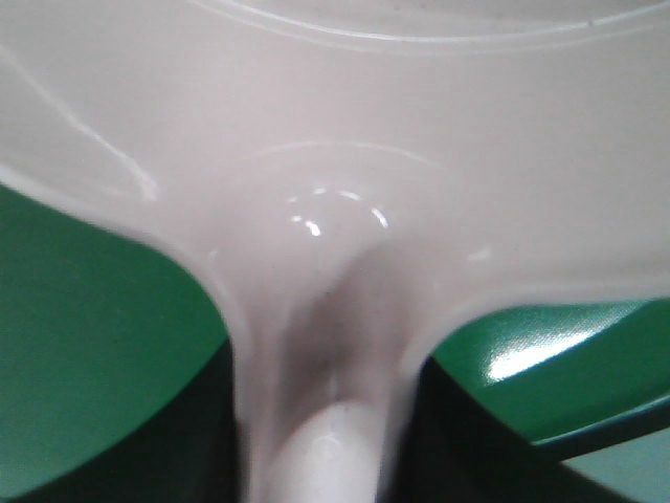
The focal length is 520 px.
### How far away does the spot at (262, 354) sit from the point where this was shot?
10.6 cm

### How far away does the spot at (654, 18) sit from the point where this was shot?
9.8 cm

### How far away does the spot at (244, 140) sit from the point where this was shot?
11.1 cm

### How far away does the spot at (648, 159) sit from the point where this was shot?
10.7 cm

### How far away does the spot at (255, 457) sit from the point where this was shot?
9.9 cm

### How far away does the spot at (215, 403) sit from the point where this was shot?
8.7 cm

